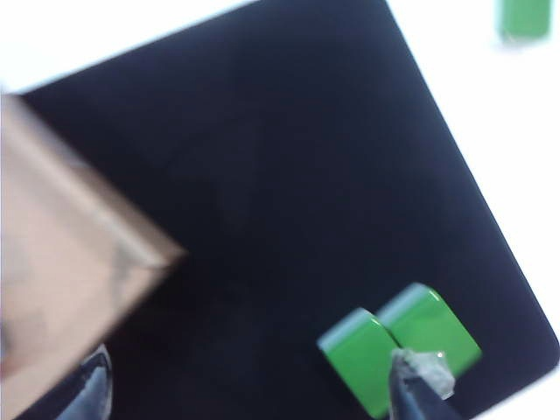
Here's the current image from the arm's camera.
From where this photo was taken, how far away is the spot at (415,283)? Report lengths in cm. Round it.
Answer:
23
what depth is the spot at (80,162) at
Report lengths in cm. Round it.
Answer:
21
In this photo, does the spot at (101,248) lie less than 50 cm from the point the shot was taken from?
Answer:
Yes
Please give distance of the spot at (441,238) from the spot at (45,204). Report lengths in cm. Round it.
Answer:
22
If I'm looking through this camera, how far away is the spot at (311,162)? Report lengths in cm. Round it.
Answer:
23
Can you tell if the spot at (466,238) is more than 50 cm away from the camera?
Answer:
No
